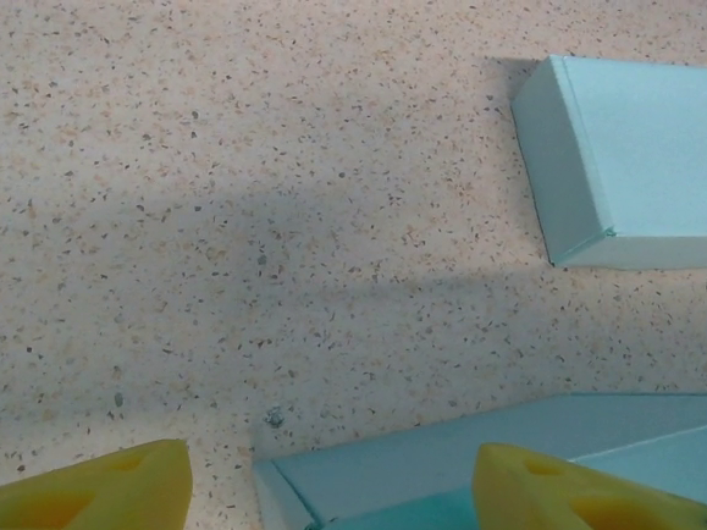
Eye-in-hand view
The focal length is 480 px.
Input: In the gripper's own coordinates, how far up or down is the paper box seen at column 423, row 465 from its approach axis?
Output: It's 34 millimetres down in the gripper's frame.
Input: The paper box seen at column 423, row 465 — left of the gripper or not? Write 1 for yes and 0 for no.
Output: 0
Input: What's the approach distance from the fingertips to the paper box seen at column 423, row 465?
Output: Still 33 millimetres.
